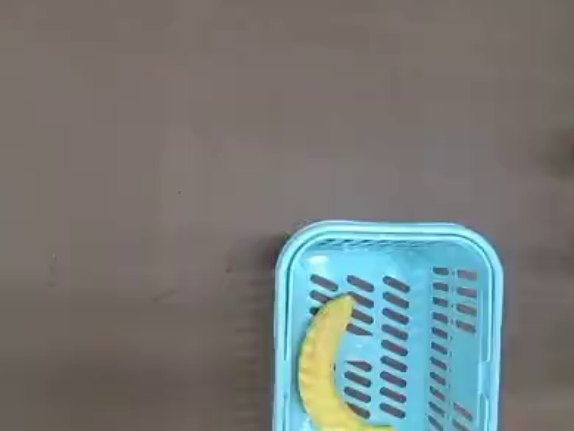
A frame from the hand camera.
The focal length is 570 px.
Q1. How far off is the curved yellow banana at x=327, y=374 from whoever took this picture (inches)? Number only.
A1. 24.4

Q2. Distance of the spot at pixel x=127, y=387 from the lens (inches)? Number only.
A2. 24.5

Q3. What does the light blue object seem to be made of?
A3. Plastic

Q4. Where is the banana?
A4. The banana is in the light blue basket.

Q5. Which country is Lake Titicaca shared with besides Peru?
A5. Bolivia

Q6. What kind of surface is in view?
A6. A plain brown surface

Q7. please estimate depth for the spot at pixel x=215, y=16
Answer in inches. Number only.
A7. 25.5

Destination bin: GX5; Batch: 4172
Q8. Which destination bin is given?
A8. GX5

